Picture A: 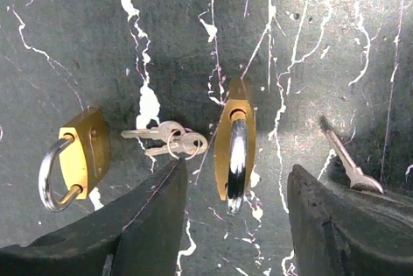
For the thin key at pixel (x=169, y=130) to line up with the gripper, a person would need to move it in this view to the right.
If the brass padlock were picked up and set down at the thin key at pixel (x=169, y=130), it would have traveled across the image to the right.
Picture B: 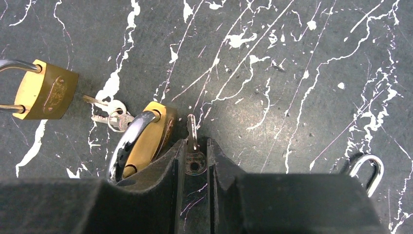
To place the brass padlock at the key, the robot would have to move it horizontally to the right in the image.
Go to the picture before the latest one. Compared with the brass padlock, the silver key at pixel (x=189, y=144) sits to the right in the photo.
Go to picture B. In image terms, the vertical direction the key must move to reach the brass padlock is up.
